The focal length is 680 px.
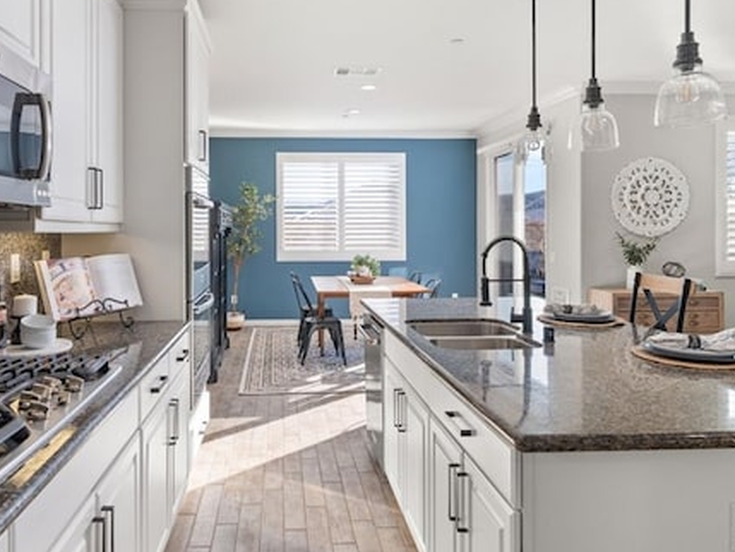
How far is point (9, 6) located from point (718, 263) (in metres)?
6.55

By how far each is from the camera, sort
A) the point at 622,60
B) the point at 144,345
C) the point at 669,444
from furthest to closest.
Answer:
the point at 622,60, the point at 144,345, the point at 669,444

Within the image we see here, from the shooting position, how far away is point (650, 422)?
4.98 ft

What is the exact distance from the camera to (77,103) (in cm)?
248

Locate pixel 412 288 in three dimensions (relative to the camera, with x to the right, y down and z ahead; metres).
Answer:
(0.43, 0.13, 6.82)

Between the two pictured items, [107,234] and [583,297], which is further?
[583,297]

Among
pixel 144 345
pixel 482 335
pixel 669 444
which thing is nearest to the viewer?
pixel 669 444

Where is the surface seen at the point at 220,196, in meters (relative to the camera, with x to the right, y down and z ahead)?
(-2.05, -1.10, 9.36)

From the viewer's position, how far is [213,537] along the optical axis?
2.83m

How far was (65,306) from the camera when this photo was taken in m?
2.63

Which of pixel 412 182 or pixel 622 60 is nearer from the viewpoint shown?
pixel 622 60

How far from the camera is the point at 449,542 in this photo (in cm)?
202

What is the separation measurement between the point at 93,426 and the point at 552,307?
241 cm

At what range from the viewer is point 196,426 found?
363 cm

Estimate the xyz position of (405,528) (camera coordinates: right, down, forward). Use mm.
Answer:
(162, 1106, 2973)

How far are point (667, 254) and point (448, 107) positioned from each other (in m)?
2.74

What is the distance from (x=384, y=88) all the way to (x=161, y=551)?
5.09 metres

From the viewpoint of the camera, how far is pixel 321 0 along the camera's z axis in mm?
4014

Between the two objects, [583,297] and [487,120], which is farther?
[487,120]

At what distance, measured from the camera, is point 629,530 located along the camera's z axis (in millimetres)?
1484

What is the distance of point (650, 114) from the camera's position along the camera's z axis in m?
6.60

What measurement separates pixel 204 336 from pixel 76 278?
1335 mm

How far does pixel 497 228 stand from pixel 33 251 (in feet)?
23.8
